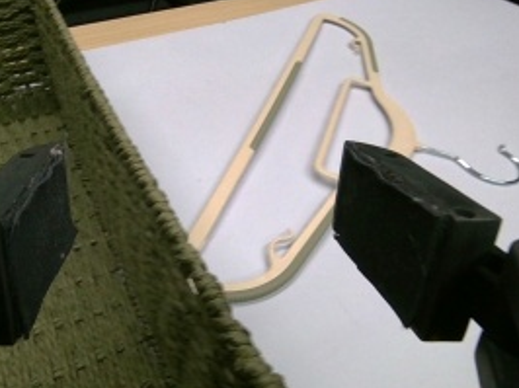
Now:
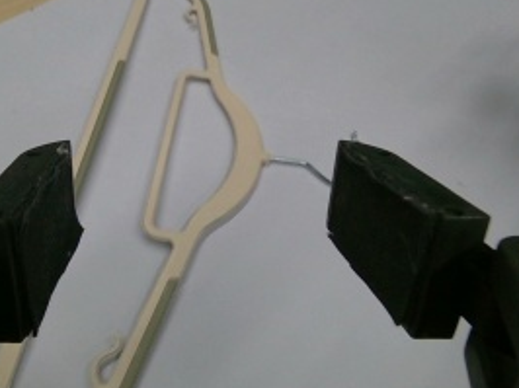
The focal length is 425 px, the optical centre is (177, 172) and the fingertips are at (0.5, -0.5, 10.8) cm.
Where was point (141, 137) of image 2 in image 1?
[311, 115]
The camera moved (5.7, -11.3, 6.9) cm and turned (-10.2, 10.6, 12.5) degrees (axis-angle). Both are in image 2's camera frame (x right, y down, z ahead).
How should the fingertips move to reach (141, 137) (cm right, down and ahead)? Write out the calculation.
In image 1: (311, 115)
Lens distortion: small
Corrected for the turn = (311, 115) rotated by (10.2, -10.6, -12.5) degrees = (209, 19)
Shift in y = 19 − 137 = -118 px
Pixels from centre = 19 − 172 = -153 px
Depth = (focal length × move down − pixels from centre × move ahead) / shift = (425 × (-11.3) − (-153) × 6.9) / (-118) = (-4802.5 − (-1055.7)) / (-118) = -3746.8 / (-118) = 31.8 cm
Right of the camera = (x − centre x) × depth / focal length = (141 − 177) × 31.8 / 425 = -2.7 cm
Down from the camera = (y − centre y) × depth / focal length = (137 − 172) × 31.8 / 425 = -2.6 cm
Offset = (right, down, depth) − fingertips = (-2.7, -2.6, 31.8) − (0.5, -0.5, 10.8) = (-3.2, -2.1, 21.0) cm
If I closed now, would that point be between the fingertips? no
